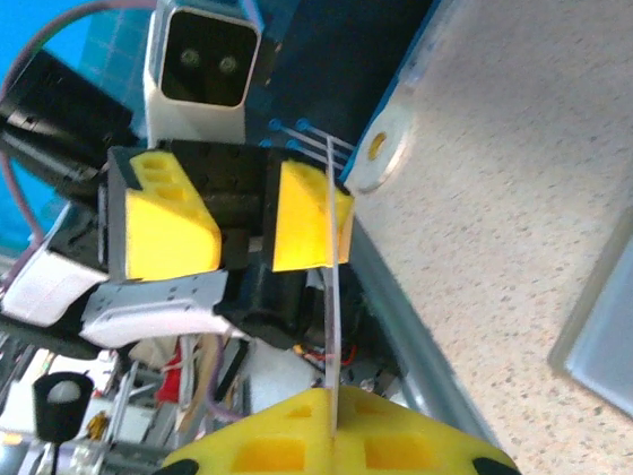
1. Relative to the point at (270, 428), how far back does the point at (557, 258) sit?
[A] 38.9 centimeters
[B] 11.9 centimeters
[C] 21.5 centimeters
[C] 21.5 centimeters
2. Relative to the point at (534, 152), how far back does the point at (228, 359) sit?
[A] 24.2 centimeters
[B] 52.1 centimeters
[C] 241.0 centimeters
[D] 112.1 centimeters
[B] 52.1 centimeters
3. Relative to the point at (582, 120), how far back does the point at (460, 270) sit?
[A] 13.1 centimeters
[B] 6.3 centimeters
[B] 6.3 centimeters
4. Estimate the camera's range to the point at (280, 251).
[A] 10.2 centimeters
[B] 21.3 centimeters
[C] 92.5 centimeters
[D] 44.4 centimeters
[B] 21.3 centimeters
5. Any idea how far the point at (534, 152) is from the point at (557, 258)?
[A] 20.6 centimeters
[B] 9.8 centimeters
[B] 9.8 centimeters
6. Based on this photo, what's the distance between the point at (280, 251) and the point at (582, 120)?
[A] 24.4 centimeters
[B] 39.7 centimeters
[A] 24.4 centimeters
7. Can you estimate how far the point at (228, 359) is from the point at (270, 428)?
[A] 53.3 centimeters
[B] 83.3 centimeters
[B] 83.3 centimeters
